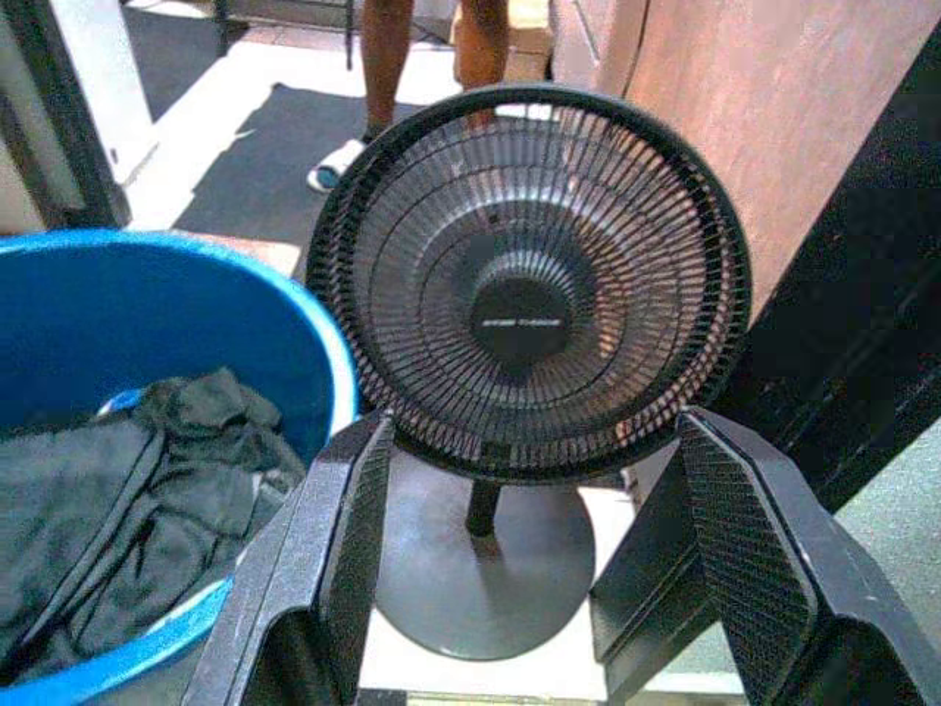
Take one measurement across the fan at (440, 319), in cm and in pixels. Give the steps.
True span ≈ 34.4 cm
Opposite edges: (313, 237), (649, 454)
Apparent span = √((649 - 313)² + (454 - 237)²) = 400 px
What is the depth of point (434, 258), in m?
0.458
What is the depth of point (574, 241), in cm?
44.7
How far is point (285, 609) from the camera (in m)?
0.068
